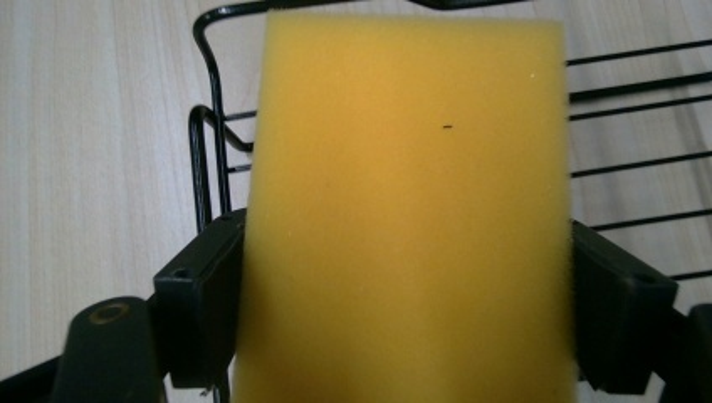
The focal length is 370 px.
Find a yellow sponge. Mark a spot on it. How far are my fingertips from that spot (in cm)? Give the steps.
Where the fingertips would meet: pixel (384, 222), depth ≈ 11.2 cm
Yellow sponge: pixel (407, 301), depth ≈ 7.0 cm
Forward = object depth − fingertip depth = 7.0 − 11.2 = -4.2 cm
Right of the fingertips ≈ 0.1 cm
Down from the fingertips ≈ 1.3 cm
Straight-line distance = √(forward² + right² + down²) = √((-4.2)² + 0.1² + 1.3²) = 4.4 cm
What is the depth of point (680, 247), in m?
0.14
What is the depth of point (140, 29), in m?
0.16
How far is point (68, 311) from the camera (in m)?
0.14
